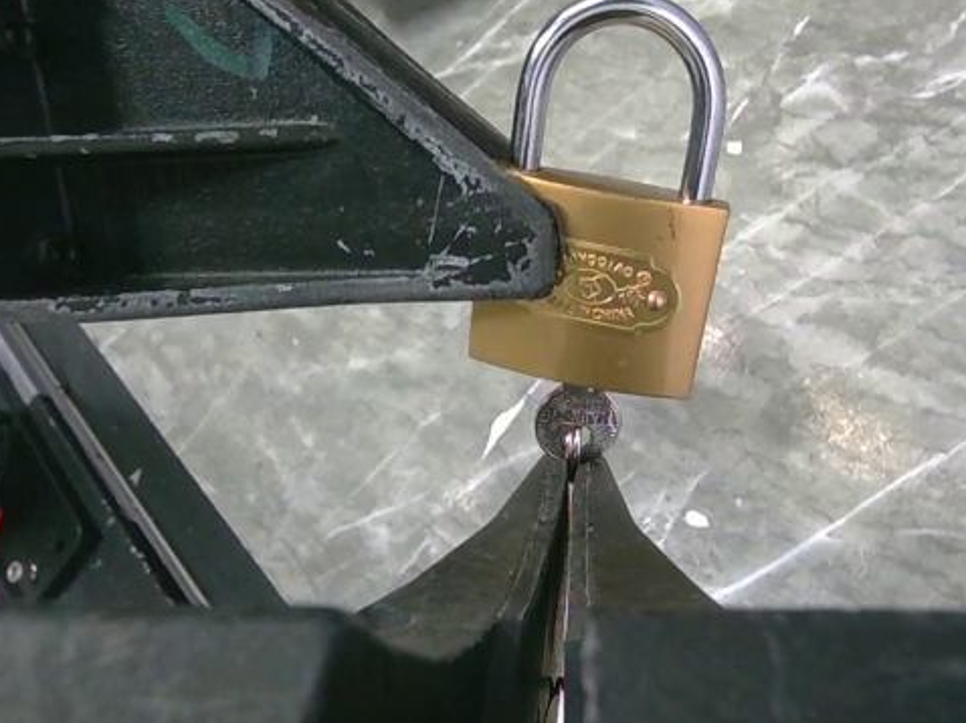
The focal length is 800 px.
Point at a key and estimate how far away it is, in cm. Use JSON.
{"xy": [576, 423], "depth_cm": 13.9}
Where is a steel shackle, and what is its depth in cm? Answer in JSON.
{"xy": [611, 75], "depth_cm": 34.3}
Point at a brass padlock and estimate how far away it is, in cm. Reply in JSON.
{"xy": [597, 297], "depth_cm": 12.0}
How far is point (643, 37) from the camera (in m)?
0.342
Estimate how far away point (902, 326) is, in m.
0.259
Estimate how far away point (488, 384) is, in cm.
32.0
